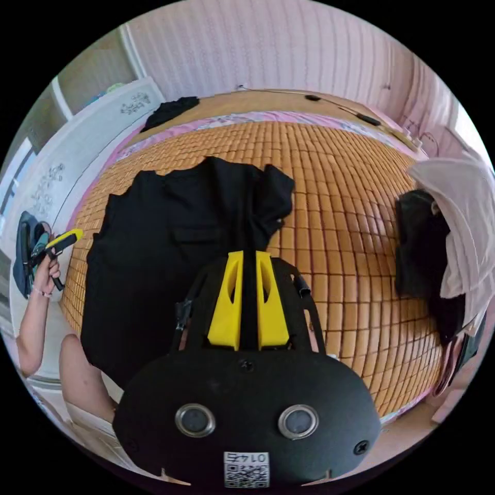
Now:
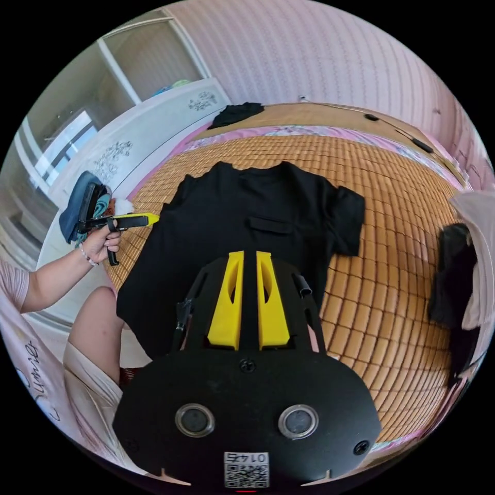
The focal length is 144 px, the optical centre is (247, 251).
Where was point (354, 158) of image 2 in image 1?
[292, 140]
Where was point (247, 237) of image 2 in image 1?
[176, 253]
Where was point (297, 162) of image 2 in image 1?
[228, 154]
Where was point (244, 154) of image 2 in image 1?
[173, 155]
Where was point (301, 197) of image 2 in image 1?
[230, 193]
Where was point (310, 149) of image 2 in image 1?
[244, 137]
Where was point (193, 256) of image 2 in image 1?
[127, 286]
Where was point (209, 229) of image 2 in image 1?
[137, 252]
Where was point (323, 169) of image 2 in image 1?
[257, 157]
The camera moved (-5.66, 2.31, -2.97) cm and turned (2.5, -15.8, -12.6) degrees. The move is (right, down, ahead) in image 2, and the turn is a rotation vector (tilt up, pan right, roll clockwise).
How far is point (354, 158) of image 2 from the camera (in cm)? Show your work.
In image 1: (292, 140)
Lens distortion: too large to triangulate
Depth ~ 32.7 cm
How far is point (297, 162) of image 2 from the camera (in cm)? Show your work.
In image 1: (228, 154)
Lens distortion: too large to triangulate
Depth ~ 38.3 cm
